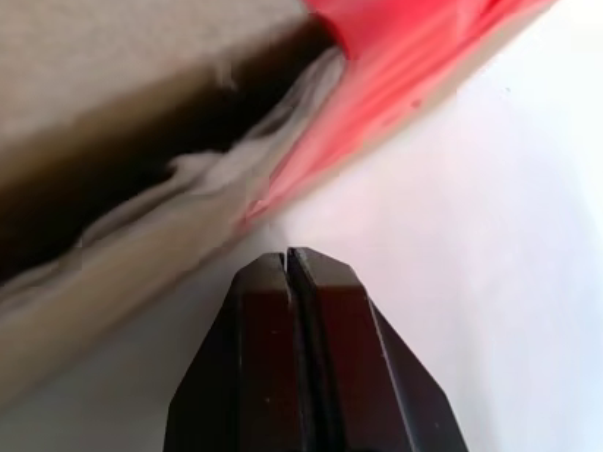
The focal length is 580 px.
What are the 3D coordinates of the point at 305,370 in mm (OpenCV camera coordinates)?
(0, 16, 65)

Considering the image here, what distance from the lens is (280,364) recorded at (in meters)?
0.064

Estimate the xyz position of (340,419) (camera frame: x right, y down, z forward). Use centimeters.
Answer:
(0.4, 2.0, 5.9)

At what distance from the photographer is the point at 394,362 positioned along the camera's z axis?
6.8cm

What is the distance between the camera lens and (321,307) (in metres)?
0.071

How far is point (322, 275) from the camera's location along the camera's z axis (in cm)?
7.6

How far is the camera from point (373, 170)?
12.1cm

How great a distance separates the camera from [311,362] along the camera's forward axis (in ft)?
0.218

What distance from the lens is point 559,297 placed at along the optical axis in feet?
0.444

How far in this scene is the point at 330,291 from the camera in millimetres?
74

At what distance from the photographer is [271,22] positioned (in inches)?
2.31
